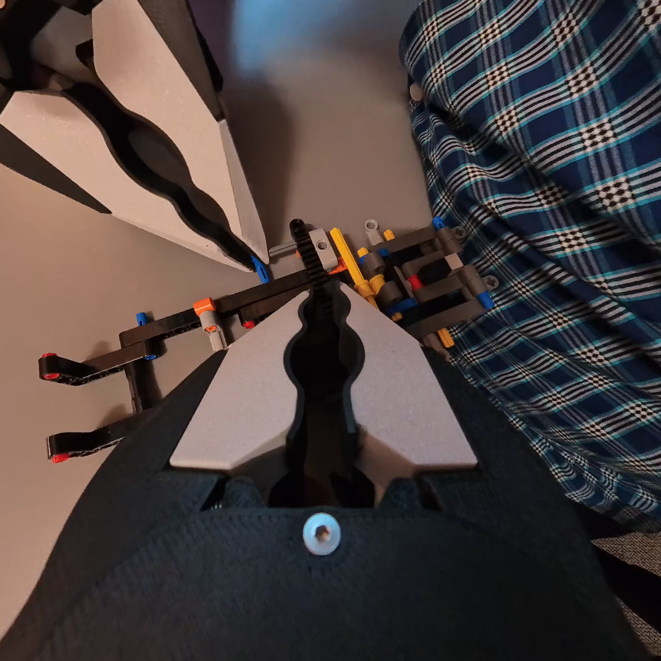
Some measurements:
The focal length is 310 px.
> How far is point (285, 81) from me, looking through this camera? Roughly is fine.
approx. 21 cm
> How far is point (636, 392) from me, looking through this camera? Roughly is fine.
approx. 15 cm
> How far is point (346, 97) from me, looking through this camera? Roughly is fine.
approx. 21 cm
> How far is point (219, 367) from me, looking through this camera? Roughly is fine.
approx. 9 cm
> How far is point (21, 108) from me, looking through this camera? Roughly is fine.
approx. 10 cm
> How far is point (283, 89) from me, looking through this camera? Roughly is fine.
approx. 21 cm
